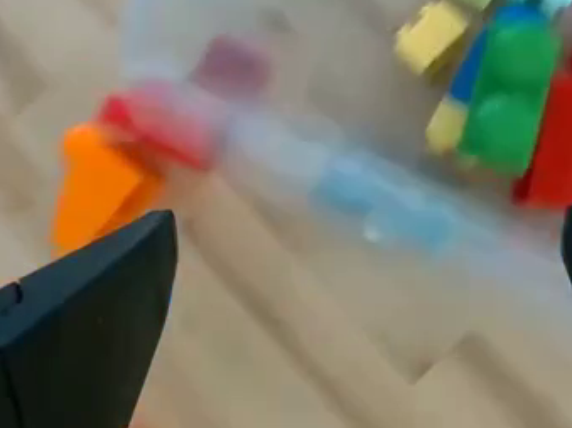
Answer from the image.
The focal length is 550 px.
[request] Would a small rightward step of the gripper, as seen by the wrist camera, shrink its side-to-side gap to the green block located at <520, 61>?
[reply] yes
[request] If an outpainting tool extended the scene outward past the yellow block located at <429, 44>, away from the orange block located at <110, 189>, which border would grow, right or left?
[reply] right
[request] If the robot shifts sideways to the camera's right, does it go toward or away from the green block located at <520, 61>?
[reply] toward
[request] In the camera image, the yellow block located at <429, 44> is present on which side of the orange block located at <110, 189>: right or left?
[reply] right
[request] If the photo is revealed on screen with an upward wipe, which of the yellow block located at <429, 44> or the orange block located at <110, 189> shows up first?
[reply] the orange block
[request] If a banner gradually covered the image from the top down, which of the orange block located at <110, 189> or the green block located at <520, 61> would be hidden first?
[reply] the green block
